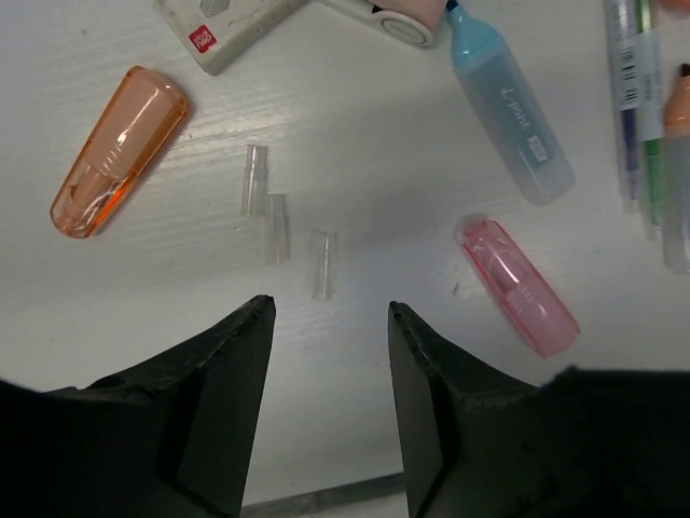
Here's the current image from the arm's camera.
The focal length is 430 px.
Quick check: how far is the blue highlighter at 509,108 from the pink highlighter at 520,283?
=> Somewhere around 8.4 cm.
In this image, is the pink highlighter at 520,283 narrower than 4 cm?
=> yes
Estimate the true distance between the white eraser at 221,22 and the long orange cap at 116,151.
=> Best guess: 7.0 cm.
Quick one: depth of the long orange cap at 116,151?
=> 18.1 cm, roughly.
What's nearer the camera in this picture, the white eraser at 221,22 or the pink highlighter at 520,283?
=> The white eraser sits closer.
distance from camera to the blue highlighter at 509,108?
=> The camera is 18.7 cm from the blue highlighter at 509,108.
